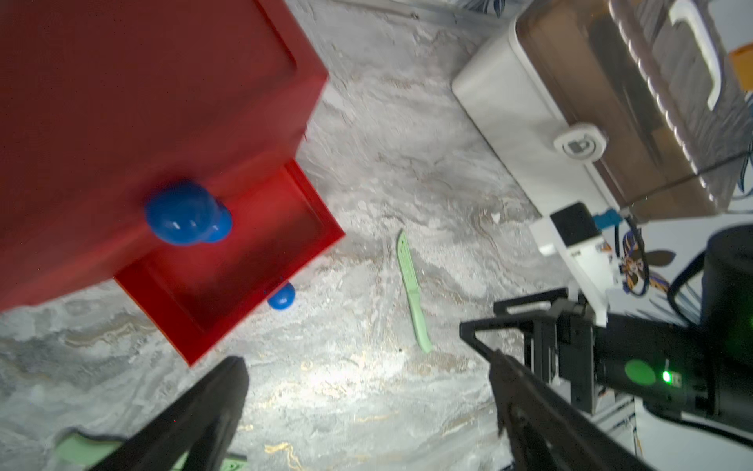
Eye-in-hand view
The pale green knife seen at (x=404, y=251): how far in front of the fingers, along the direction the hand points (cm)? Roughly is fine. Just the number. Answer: 27
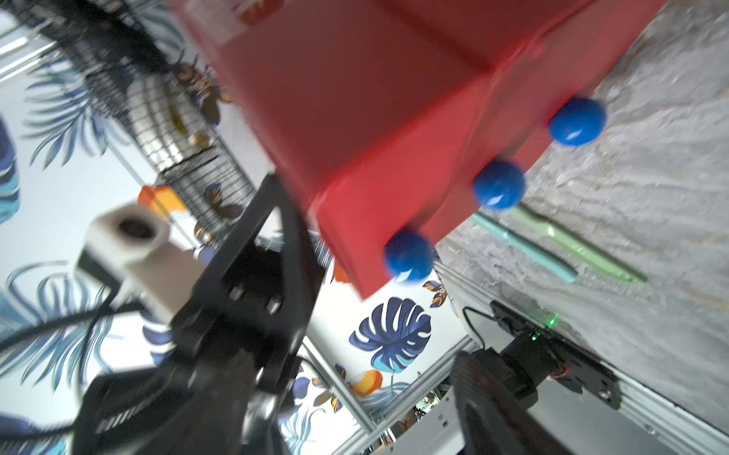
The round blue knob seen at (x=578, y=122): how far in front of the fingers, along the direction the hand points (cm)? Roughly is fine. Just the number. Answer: 11
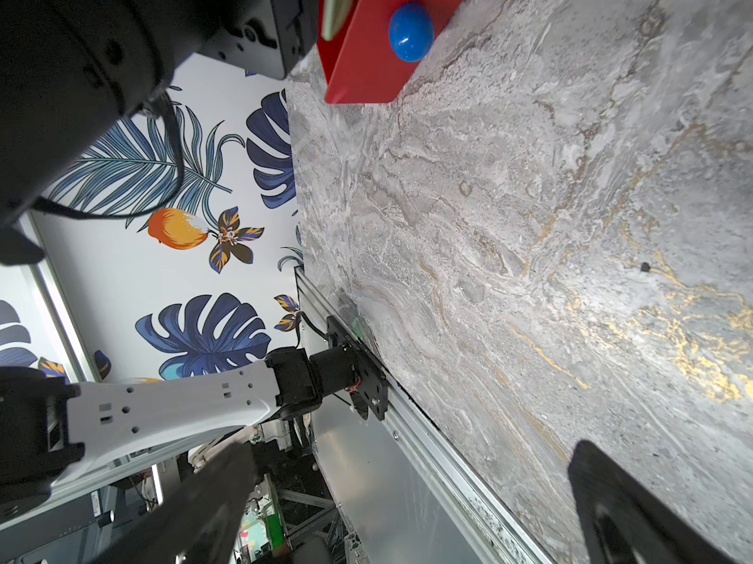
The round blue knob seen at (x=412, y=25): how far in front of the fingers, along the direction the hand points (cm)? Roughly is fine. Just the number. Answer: 19
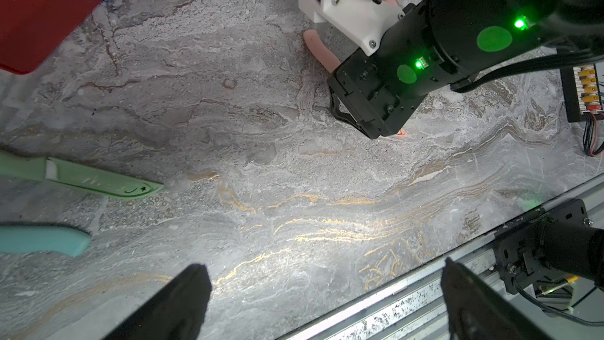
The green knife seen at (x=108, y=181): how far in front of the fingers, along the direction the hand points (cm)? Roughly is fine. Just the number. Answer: 12
